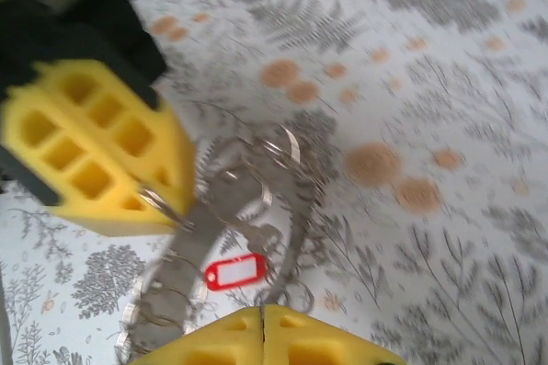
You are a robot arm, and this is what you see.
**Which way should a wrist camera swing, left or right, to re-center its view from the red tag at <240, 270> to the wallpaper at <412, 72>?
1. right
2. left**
1. right

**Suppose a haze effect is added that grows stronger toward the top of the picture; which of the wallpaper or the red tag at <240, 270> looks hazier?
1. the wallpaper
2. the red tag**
1. the wallpaper

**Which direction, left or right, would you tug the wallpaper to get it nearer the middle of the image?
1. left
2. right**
1. left

